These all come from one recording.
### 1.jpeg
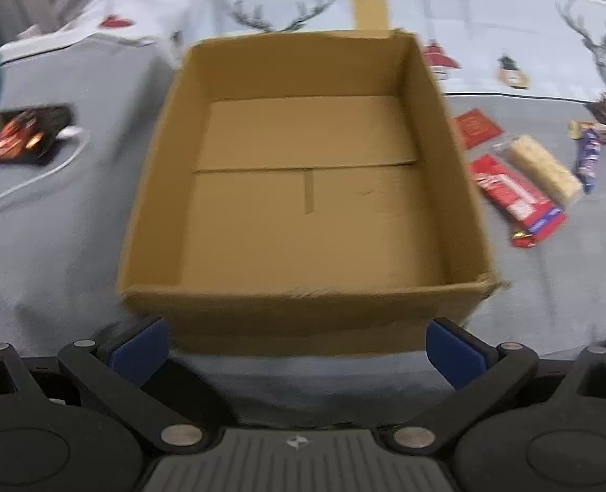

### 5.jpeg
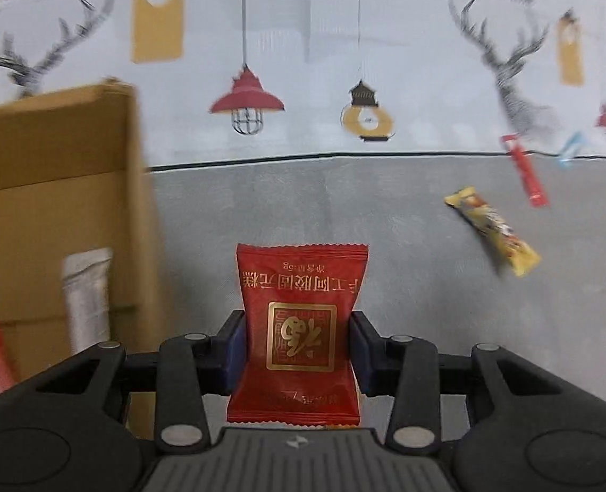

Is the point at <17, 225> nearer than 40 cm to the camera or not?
Yes.
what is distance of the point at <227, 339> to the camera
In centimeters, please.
11.2
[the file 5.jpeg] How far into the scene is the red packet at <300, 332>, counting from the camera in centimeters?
15.0
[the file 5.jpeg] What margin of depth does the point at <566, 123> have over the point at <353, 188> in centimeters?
10.2
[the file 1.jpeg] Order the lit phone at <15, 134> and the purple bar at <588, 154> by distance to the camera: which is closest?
lit phone
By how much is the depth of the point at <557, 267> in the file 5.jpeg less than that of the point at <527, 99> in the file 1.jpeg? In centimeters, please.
13.3
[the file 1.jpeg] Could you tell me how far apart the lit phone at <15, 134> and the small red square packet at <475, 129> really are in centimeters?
57.2
